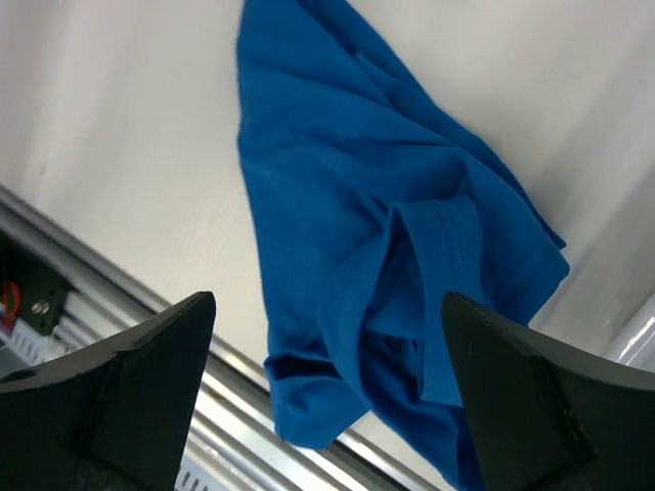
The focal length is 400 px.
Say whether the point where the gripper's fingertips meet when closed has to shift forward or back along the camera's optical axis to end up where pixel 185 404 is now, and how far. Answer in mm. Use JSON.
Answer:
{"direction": "back", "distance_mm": 28}

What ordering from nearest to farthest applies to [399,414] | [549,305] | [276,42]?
1. [399,414]
2. [549,305]
3. [276,42]

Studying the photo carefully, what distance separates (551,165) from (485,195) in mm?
59

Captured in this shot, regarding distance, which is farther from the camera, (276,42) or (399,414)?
(276,42)

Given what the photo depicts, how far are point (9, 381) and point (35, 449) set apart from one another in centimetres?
1.8

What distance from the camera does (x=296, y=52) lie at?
0.276 metres

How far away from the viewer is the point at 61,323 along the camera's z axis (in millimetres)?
419

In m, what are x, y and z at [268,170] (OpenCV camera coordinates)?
(-0.046, -0.059, 0.295)

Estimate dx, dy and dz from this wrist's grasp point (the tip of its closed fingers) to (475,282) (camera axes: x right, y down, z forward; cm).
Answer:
(8.0, -0.2, 6.7)

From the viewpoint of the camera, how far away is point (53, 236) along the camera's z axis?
0.412 meters

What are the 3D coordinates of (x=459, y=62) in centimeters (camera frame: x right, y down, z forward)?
(8.6, -12.6, 26.8)

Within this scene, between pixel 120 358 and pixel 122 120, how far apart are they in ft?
1.141

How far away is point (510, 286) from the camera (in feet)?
0.776

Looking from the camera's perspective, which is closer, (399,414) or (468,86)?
(399,414)

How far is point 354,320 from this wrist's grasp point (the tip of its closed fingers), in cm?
10.1

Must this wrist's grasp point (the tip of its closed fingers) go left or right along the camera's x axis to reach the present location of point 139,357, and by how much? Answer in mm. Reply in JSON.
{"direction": "left", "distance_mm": 43}

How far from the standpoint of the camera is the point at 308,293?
0.304m

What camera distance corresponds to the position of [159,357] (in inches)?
4.06

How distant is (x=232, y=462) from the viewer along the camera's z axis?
0.363 meters

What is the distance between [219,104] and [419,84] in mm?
163

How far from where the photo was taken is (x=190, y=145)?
345mm

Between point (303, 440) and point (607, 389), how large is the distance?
0.915 ft

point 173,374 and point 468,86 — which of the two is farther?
point 468,86

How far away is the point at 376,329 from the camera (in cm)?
24.9

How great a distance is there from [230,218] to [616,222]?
279 mm

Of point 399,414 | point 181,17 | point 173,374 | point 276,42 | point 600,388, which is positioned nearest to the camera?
point 600,388

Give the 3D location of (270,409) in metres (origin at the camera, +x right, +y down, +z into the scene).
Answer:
(-0.053, 0.138, 0.344)
